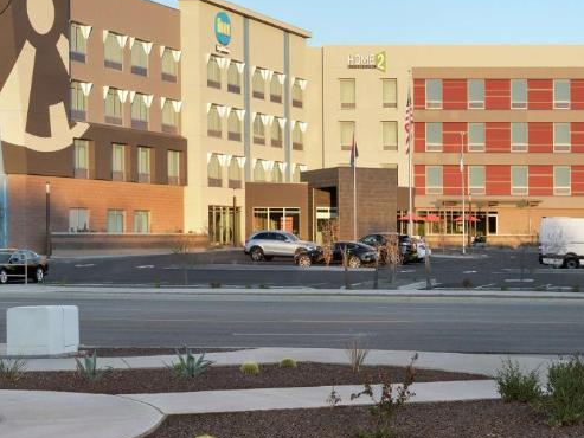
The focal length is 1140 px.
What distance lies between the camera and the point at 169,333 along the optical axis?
22915mm

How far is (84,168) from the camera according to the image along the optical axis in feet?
239

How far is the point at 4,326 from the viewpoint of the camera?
82.6ft

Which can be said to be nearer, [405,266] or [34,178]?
[405,266]

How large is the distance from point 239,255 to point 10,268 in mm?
22792

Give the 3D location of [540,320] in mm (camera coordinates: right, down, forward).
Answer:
(5698, 2320, 25911)

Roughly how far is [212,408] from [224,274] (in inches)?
1482

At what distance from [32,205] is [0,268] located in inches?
926

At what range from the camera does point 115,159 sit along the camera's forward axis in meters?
75.9

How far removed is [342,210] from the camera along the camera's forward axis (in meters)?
74.4

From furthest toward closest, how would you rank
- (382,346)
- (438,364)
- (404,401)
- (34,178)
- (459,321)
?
(34,178)
(459,321)
(382,346)
(438,364)
(404,401)

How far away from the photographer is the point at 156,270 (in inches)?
2035

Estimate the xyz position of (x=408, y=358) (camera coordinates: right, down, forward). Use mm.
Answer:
(1707, 2045, 16677)

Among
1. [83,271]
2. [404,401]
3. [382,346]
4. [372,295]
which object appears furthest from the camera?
[83,271]

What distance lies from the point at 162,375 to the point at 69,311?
3598mm

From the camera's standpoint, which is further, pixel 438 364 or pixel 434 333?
pixel 434 333

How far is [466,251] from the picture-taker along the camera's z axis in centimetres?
7863

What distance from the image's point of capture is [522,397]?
1208cm

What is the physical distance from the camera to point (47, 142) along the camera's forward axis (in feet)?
228

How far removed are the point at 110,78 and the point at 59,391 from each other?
207 feet

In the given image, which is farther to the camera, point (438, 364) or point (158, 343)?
point (158, 343)

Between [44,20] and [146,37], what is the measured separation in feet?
34.0

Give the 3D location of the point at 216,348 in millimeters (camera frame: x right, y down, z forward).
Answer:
(-1259, 2158, 18975)
